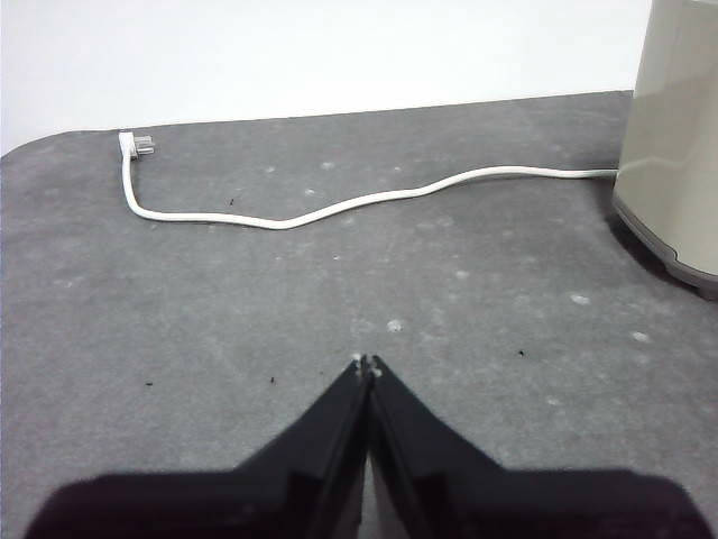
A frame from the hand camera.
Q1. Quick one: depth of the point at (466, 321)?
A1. Looks like 32.5 centimeters.

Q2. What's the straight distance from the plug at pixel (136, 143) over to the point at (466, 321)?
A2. Straight line: 48.7 centimeters.

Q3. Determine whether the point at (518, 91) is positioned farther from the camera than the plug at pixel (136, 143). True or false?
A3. True

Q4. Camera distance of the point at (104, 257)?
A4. Approximately 42.1 centimeters.

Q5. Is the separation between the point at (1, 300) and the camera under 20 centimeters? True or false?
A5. False

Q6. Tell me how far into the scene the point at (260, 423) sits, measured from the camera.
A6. Estimated at 26.7 centimeters.

